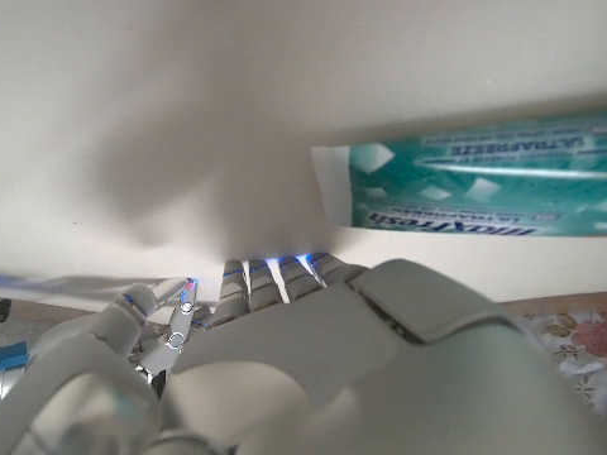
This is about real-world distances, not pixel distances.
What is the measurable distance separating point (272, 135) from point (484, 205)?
0.191 ft

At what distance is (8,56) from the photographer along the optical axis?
0.054 meters

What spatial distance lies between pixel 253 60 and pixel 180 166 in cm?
4.3

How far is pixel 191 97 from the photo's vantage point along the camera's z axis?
0.066 m

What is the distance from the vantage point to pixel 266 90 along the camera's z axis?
0.067 meters

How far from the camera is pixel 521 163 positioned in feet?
0.243

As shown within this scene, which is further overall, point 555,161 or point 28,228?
point 28,228

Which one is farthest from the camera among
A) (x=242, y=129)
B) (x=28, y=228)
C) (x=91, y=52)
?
(x=28, y=228)

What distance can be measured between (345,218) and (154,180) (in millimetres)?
68

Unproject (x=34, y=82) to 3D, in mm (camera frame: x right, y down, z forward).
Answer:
(-65, -32, 59)

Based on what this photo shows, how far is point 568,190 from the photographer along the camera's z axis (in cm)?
7.6

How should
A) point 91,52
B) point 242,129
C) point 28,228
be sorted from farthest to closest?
point 28,228, point 242,129, point 91,52

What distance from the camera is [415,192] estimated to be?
8.3 centimetres

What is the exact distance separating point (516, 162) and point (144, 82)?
88mm

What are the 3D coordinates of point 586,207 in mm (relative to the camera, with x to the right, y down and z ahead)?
(65, -4, 79)

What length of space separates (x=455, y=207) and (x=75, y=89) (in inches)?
4.03

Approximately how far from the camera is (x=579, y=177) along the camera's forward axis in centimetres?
7.4

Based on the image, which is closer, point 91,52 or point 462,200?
point 91,52

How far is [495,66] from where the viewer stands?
0.068 meters

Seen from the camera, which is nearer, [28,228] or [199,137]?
[199,137]

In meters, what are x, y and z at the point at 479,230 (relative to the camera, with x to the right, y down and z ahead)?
(0.050, 0.001, 0.091)

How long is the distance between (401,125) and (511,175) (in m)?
0.027

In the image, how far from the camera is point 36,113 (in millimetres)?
66
